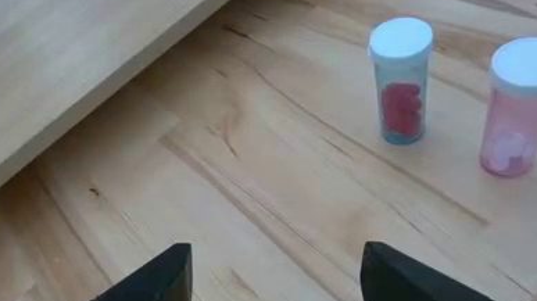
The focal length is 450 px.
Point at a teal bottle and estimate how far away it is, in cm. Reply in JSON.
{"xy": [400, 79], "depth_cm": 20.3}
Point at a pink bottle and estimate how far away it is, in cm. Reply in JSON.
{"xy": [522, 103], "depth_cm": 17.3}
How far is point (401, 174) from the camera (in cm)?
23.2
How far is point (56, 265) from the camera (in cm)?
26.5
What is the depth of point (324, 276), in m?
0.214
